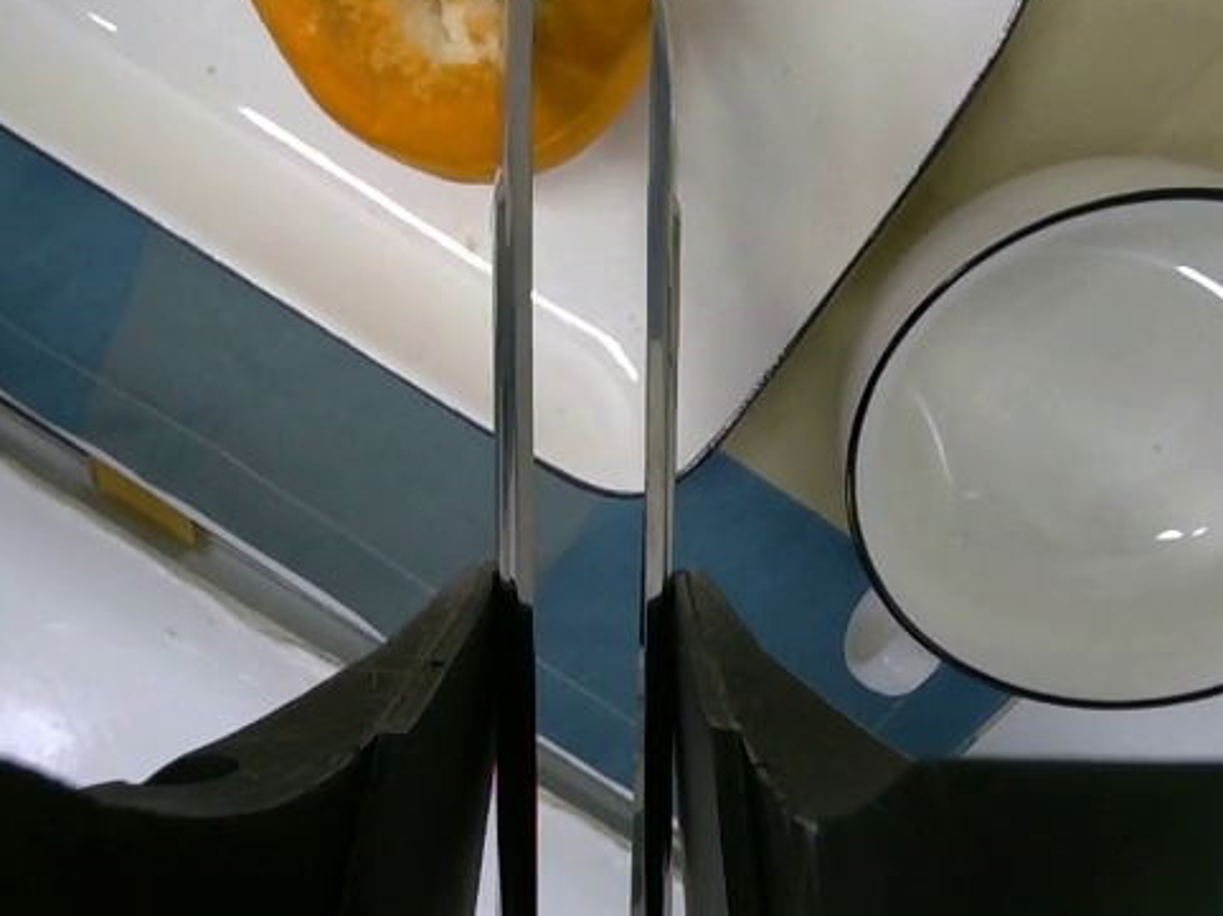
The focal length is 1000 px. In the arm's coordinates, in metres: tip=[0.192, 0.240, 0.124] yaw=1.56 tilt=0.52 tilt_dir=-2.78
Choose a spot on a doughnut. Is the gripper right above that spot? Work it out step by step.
Doughnut: at (392, 49)
Where the gripper would land: (682, 404)
Offset right in the image ≈ -0.048 m
Offset up in the image ≈ 0.075 m
Image right, in the arm's axes = (cos(yaw), sin(yaw)) = (cos(1.56), sin(1.56)) = (0.011, 1.000)
Image up, in the arm's axes = (-sin(yaw), cos(yaw)) = (-1.000, 0.011)
Move = offset right × image right + offset up × image up = -0.048 × (0.011, 1.000) + 0.075 × (-1.000, 0.011) = (-0.076, -0.047) m
Target = tip + move = (0.192, 0.240) + (-0.076, -0.047) = (0.116, 0.193) m
Distance to move = √((-0.076)² + (-0.047)²) = 0.089 m
Lined up (within 0.02 m)? 0.089 ≥ 0.02, so no
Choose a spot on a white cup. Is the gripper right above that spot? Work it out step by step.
White cup: at (1130, 392)
Where the gripper would land: (682, 404)
Offset right in the image ≈ 0.099 m
Offset up in the image ≈ 0.005 m
Image right, in the arm's axes = (cos(yaw), sin(yaw)) = (cos(1.56), sin(1.56)) = (0.011, 1.000)
Image up, in the arm's axes = (-sin(yaw), cos(yaw)) = (-1.000, 0.011)
Move = offset right × image right + offset up × image up = 0.099 × (0.011, 1.000) + 0.005 × (-1.000, 0.011) = (-0.004, 0.099) m
Target = tip + move = (0.192, 0.240) + (-0.004, 0.099) = (0.188, 0.339) m
Distance to move = √((-0.004)² + 0.099²) = 0.099 m
Lined up (within 0.02 m)? 0.099 ≥ 0.02, so no
